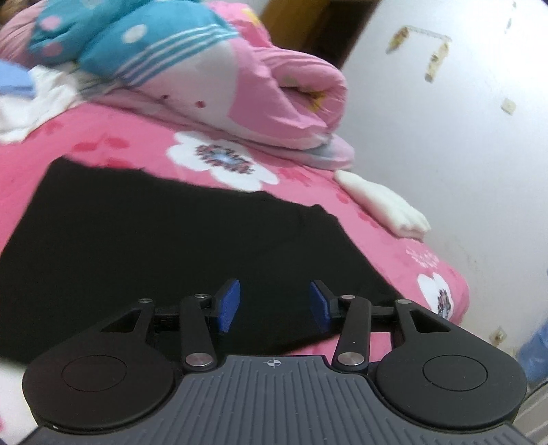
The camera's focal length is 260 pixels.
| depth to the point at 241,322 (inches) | 8.2 |
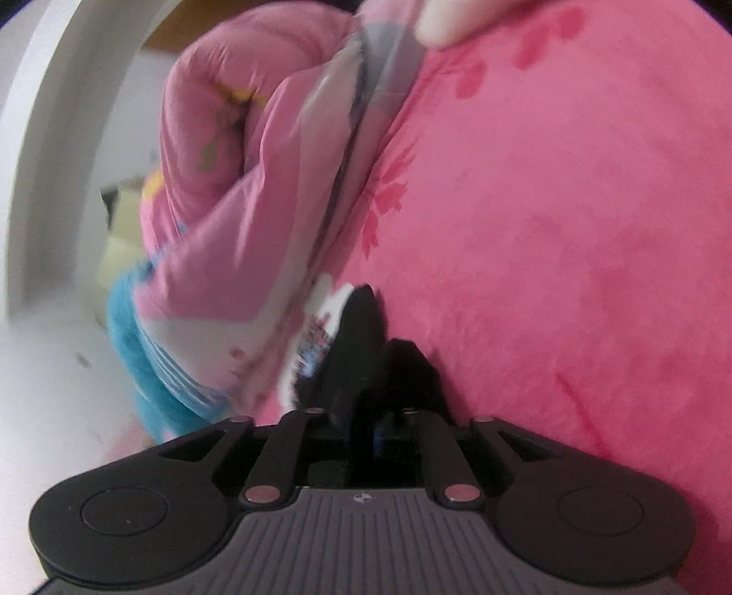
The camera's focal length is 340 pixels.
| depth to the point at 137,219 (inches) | 68.5 |
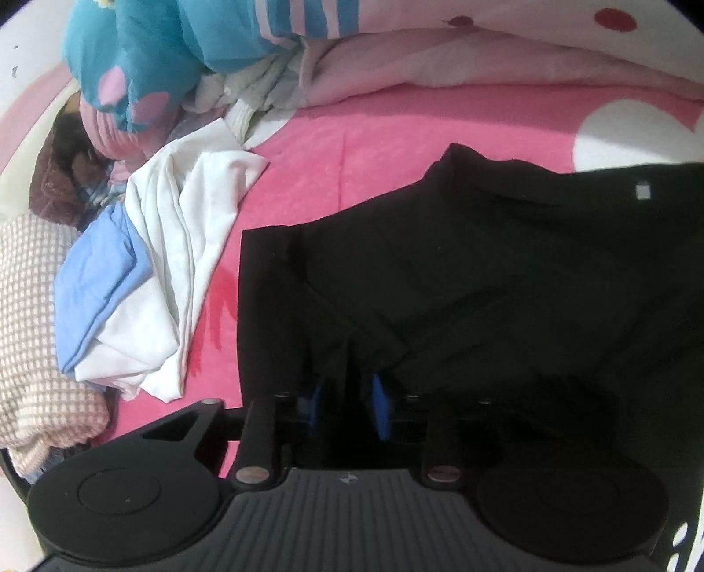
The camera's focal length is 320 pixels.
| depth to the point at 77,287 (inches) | 9.5 |
